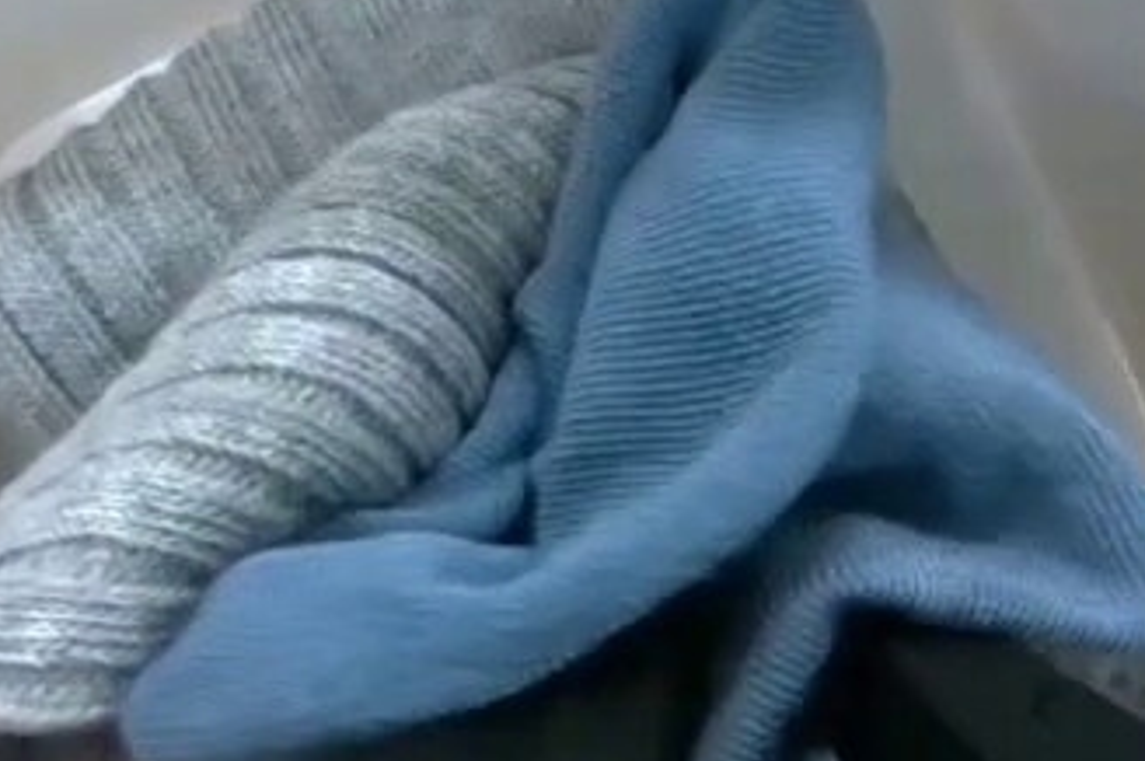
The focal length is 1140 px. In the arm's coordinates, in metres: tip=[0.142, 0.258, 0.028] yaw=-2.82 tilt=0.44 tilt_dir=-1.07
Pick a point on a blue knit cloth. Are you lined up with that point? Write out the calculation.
Blue knit cloth: at (741, 424)
Where the gripper would land: (748, 594)
Gap right in the image ≈ -0.001 m
Gap up in the image ≈ 0.014 m
Image right, in the arm's axes = (cos(yaw), sin(yaw)) = (cos(-2.82), sin(-2.82)) = (-0.949, -0.316)
Image up, in the arm's axes = (-sin(yaw), cos(yaw)) = (0.316, -0.949)
Move = gap right × image right + gap up × image up = -0.001 × (-0.949, -0.316) + 0.014 × (0.316, -0.949) = (0.005, -0.013) m
Target = tip + move = (0.142, 0.258) + (0.005, -0.013) = (0.147, 0.245) m
Distance to move = √(0.005² + (-0.013)²) = 0.014 m
Lined up (within 0.02 m)? 0.014 < 0.02, so yes
